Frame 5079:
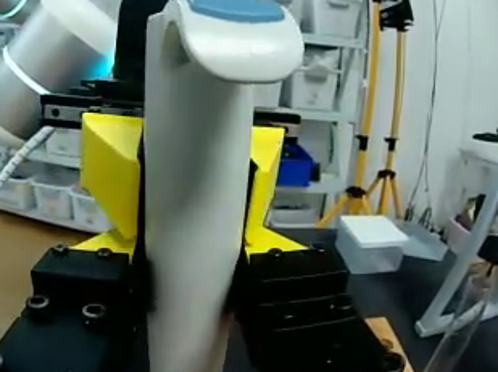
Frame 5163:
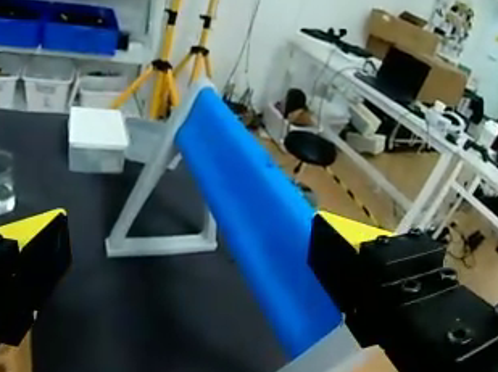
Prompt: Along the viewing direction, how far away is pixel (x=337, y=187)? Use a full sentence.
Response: In camera coordinates, pixel (x=337, y=187) has a depth of 2.38 m.

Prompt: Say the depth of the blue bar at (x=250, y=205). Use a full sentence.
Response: The distance between the camera and the blue bar at (x=250, y=205) comes out to 0.25 m.

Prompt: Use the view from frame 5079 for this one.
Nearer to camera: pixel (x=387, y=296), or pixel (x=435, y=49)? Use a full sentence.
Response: Of pixel (x=387, y=296) and pixel (x=435, y=49), the lower depth value goes to pixel (x=387, y=296).

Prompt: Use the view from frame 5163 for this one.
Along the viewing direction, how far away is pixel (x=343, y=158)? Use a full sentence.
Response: Pixel (x=343, y=158) sits 2.78 m from the camera.

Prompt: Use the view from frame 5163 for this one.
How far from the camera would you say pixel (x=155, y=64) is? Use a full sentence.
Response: The camera sees pixel (x=155, y=64) at a depth of 1.70 m.

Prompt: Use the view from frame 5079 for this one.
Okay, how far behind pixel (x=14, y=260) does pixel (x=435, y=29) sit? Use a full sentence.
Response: Along the optical axis, pixel (x=435, y=29) lies beyond pixel (x=14, y=260) by 0.66 m.

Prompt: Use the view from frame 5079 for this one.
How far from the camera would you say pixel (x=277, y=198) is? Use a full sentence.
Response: The depth of pixel (x=277, y=198) is 2.33 m.

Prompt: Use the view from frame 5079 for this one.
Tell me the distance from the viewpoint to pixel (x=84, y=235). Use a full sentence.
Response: Pixel (x=84, y=235) sits 2.06 m from the camera.

